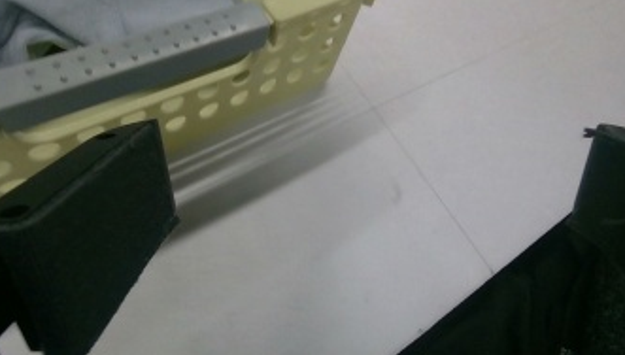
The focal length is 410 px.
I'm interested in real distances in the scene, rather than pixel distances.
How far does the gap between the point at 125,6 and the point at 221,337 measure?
15.0cm

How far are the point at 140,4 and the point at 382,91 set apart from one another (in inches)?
5.04

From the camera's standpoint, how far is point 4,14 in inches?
6.64

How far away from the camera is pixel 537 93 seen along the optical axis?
25.5 cm

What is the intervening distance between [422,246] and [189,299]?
10.6 cm

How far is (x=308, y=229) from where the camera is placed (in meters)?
0.188

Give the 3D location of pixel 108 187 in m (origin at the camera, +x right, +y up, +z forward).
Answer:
(-0.034, -0.002, 0.071)

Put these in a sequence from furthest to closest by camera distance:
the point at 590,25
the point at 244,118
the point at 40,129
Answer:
the point at 590,25
the point at 244,118
the point at 40,129

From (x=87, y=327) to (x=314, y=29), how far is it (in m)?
0.138

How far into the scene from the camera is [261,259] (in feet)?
0.587

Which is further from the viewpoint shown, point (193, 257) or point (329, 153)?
point (329, 153)

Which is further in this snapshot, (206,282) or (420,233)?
(420,233)

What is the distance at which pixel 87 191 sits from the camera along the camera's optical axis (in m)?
0.066

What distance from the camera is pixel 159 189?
8.6cm

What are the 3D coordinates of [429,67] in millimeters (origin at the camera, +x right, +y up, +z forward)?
(72, 68, 246)

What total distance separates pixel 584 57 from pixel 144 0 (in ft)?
0.942

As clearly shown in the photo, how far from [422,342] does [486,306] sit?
0.058 metres

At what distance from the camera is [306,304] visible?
17.4 cm

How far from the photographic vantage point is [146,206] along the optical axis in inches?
3.23

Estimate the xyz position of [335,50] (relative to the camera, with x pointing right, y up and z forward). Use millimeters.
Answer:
(11, 61, 196)

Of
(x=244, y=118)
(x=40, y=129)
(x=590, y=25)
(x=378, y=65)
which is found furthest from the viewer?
(x=590, y=25)

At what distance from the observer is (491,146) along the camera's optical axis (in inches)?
9.02
